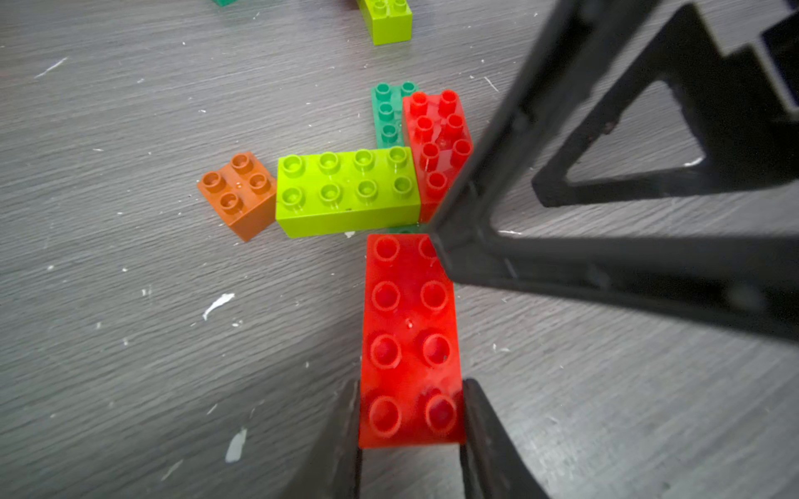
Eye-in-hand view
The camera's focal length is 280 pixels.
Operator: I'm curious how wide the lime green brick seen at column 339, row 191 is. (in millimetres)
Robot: 35 mm
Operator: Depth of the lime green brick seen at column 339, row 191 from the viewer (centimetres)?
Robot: I'd estimate 12 cm.
